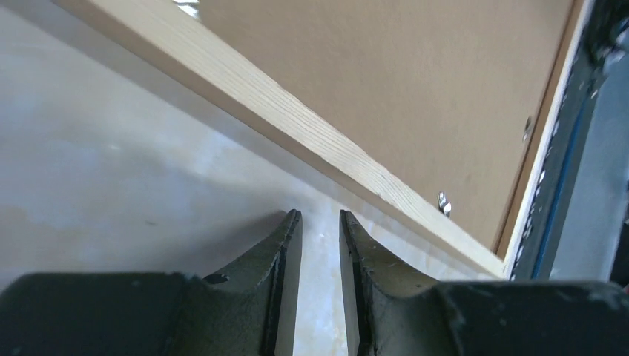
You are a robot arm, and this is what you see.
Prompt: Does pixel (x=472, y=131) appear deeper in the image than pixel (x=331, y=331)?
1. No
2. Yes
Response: 2

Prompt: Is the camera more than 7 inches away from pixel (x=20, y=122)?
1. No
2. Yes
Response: 1

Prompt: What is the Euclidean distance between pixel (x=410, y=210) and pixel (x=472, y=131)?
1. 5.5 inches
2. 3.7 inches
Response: 2

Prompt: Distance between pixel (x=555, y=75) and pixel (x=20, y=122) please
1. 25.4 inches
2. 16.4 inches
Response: 2

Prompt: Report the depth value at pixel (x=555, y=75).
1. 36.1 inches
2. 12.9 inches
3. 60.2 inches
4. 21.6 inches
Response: 2

